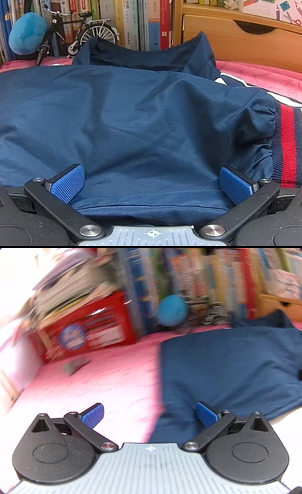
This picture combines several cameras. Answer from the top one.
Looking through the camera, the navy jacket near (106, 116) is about 164 mm away.
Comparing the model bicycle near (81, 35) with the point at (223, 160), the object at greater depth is the model bicycle near (81, 35).
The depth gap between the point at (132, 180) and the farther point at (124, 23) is 199 mm.
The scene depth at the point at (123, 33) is 352 mm.
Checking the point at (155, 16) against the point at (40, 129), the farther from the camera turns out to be the point at (155, 16).
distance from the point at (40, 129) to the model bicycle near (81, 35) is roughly 236 mm
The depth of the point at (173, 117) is 160 mm.
